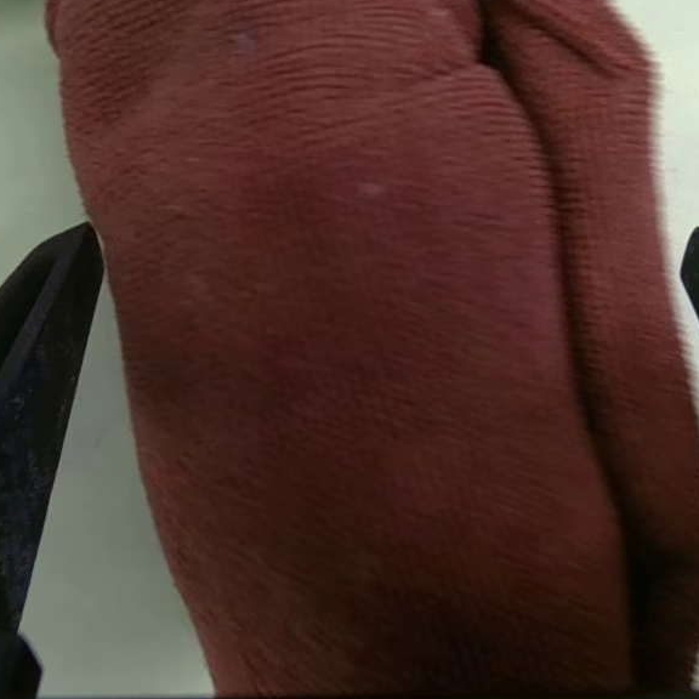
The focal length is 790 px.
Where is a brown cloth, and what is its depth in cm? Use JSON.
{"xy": [371, 320], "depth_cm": 8.5}
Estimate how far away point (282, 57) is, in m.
0.090
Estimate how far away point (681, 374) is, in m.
0.102
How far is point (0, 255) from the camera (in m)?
0.153
